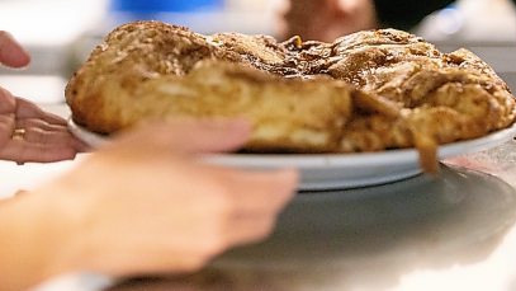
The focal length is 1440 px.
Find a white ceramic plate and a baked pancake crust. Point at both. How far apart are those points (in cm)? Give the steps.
White ceramic plate: pixel (342, 164), depth ≈ 88.7 cm
Baked pancake crust: pixel (294, 87), depth ≈ 89.3 cm
Gap in the image plane ≈ 5.6 cm
Depth gap = 89.3 - 88.7 = 0.6 cm
Distance = sqrt(gap in the image plane^2 + depth gap^2) = sqrt(5.6^2 + 0.6^2) = 5.6 cm
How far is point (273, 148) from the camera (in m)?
0.899
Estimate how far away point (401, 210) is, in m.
0.932
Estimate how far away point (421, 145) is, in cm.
91.1
